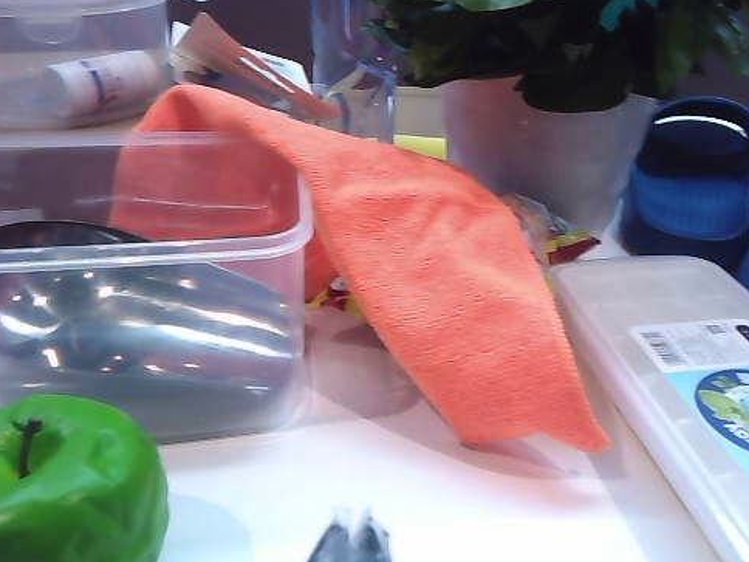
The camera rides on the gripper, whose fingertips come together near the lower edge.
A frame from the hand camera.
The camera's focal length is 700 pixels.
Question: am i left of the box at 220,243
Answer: Nope

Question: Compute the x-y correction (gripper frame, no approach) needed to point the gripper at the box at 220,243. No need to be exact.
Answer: It's 3 in left and 2 in down.

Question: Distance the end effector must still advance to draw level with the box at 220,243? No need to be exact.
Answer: Something like 7 in.

